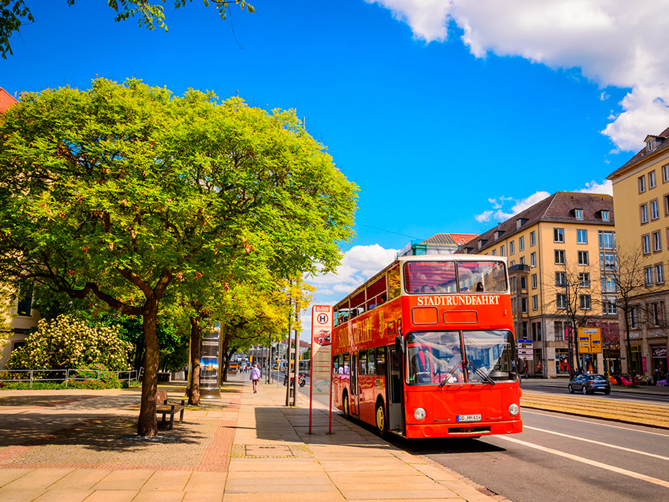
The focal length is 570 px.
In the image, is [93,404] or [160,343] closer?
[93,404]

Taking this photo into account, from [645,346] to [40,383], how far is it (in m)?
50.0

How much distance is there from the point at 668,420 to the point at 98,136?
722 inches

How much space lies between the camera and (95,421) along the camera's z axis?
1662cm

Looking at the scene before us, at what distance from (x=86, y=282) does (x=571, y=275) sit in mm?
61917

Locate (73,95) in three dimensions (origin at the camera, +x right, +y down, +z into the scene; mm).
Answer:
(-5617, -3350, 12391)

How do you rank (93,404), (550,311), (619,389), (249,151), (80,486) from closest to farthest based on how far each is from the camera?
(80,486) → (249,151) → (93,404) → (619,389) → (550,311)

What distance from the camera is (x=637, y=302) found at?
54.3 meters

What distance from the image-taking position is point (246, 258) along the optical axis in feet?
37.5

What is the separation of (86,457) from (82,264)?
4.82 meters

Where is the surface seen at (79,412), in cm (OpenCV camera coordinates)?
(-860, 545, 1938)

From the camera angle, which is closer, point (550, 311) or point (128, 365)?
point (128, 365)

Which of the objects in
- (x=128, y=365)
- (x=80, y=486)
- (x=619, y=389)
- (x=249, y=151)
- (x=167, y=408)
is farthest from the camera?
(x=619, y=389)

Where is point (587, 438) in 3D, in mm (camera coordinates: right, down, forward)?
(6412, 4745, 14429)

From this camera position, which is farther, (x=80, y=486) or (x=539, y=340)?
(x=539, y=340)

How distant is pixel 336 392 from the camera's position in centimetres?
2324

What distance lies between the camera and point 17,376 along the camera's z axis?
107ft

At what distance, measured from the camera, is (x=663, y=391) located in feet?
132

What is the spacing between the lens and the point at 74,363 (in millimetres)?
34668

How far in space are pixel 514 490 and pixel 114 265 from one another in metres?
8.71

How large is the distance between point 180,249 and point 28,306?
39.5 meters

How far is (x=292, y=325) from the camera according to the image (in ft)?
110

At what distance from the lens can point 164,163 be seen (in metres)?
11.6
